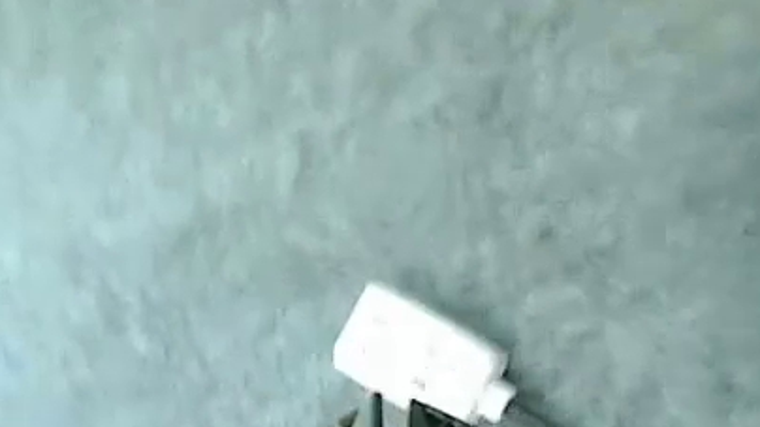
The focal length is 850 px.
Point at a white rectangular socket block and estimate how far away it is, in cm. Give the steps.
Location: (399, 348)
Endpoints: (346, 321), (503, 407)
Size in the image = √((503 - 346)² + (407 - 321)²) = 179 px
Actual size ≈ 5.3 cm
Distance from the camera = focal length · actual size / size in the image = 850 · 5.3 / 179 = 25.2 cm
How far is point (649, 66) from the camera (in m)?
0.232
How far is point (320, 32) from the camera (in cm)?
26.2
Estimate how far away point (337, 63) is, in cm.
26.0
